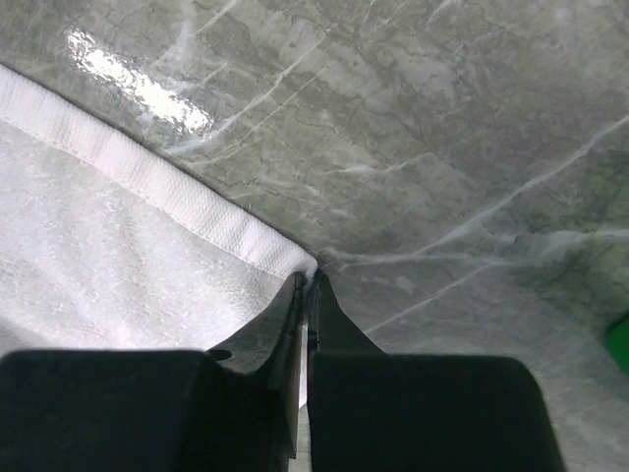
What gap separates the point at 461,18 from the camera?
4.17 inches

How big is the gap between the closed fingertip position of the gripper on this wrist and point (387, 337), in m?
0.043

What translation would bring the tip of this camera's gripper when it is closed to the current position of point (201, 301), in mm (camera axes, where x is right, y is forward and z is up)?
(-43, 6, -9)

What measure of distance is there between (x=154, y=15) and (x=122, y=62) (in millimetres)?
18

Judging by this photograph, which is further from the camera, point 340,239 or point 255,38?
point 340,239

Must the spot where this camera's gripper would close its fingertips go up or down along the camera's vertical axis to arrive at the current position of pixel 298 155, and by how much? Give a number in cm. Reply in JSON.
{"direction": "up", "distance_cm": 4.4}

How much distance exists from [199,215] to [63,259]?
2.32 inches

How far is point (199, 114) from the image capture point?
4.80 inches

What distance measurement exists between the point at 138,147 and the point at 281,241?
0.058 metres

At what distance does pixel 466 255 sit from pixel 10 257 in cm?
17.4

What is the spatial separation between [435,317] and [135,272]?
0.120m

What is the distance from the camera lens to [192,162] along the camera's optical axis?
0.130 meters

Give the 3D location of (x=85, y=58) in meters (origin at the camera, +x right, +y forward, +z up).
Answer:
(-0.072, 0.116, 0.053)

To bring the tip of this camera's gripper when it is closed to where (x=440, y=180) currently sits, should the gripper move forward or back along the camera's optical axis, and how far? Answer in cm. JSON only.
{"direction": "back", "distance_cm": 2.1}

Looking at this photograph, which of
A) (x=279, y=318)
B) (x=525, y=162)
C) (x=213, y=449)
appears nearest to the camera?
(x=213, y=449)

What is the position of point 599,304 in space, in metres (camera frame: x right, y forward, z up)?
(0.108, 0.149, -0.027)

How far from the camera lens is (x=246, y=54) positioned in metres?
0.113

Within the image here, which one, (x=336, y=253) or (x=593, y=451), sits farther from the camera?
(x=593, y=451)

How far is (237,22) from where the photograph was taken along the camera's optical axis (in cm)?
10.9

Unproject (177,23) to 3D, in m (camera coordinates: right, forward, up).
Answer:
(-0.042, 0.110, 0.061)

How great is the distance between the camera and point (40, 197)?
0.444 ft

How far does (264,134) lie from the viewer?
0.124 meters

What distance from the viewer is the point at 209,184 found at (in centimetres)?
13.3

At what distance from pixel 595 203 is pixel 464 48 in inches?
2.76

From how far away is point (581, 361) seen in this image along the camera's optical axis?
163mm

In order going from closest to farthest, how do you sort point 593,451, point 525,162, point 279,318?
point 279,318 < point 525,162 < point 593,451
